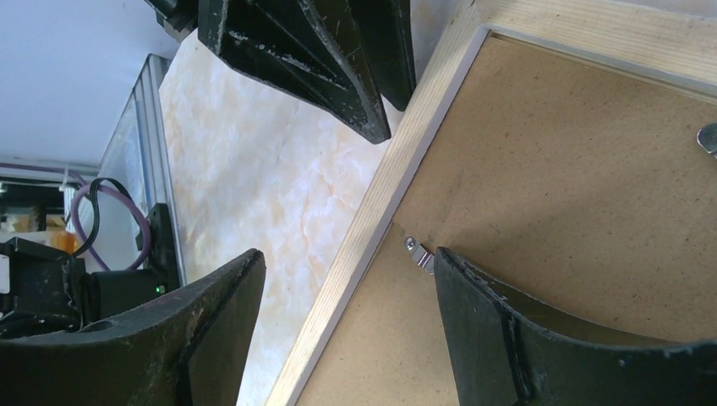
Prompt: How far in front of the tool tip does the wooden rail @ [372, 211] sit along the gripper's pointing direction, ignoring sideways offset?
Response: About 29 millimetres.

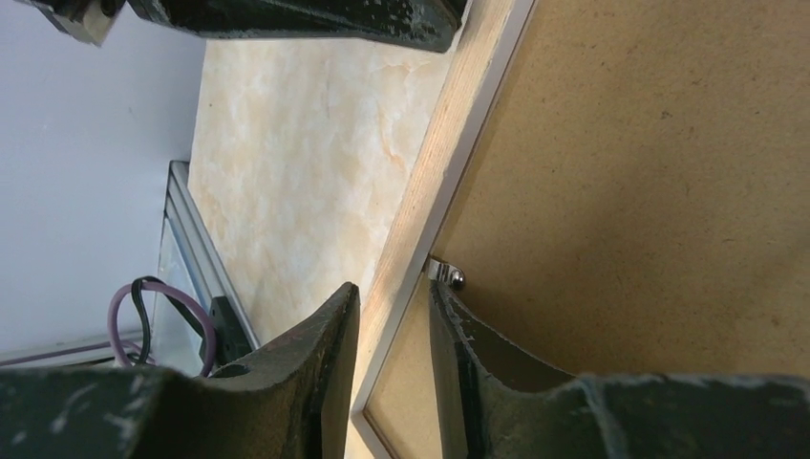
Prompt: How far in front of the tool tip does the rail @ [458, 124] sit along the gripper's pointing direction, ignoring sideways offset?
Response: About 29 millimetres.

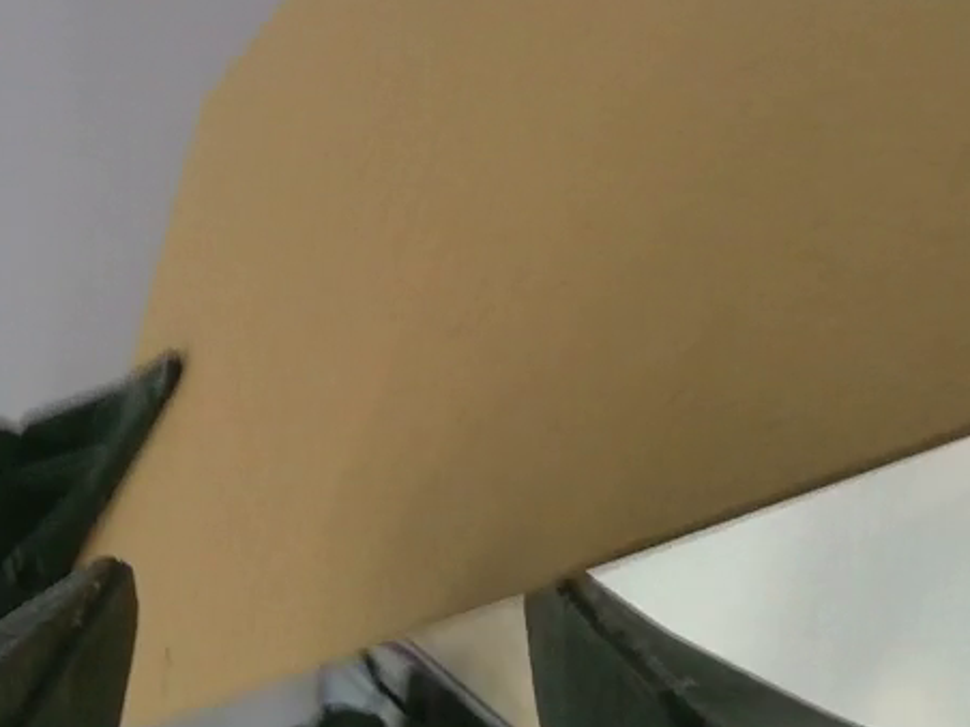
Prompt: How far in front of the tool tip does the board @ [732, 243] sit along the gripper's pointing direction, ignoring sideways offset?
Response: About 24 millimetres.

